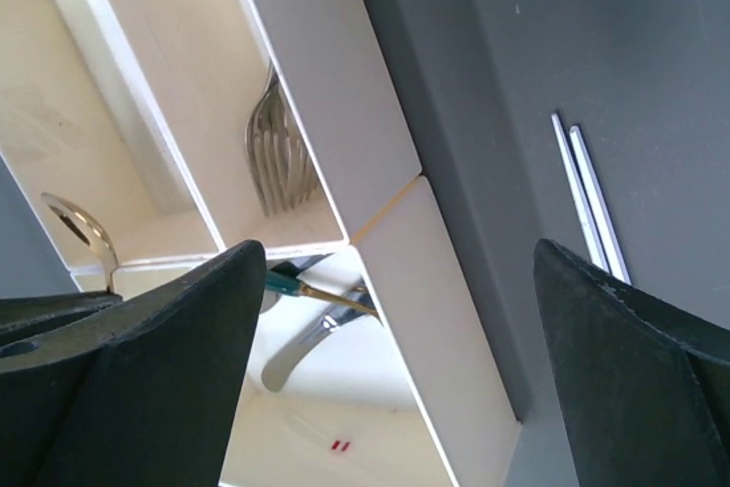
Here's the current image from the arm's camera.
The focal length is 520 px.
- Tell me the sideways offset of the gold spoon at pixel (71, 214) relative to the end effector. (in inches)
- 8.0 inches left.
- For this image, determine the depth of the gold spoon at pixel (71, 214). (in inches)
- 12.4 inches.
